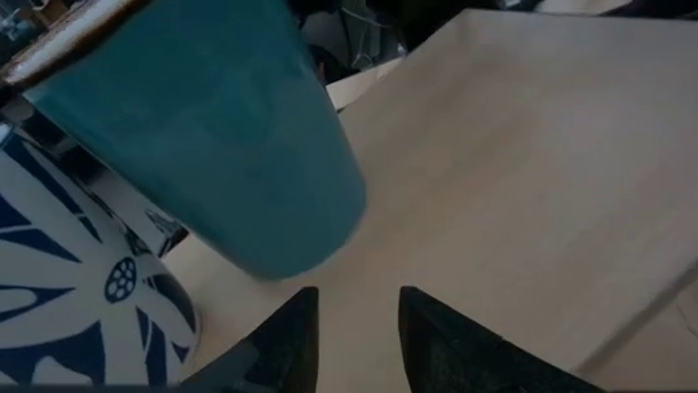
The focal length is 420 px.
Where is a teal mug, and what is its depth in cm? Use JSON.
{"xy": [221, 142], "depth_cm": 13.2}
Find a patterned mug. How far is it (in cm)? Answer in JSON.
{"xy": [27, 285], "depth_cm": 12.5}
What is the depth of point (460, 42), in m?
0.25
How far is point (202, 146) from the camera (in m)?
0.13
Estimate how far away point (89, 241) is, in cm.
14.3
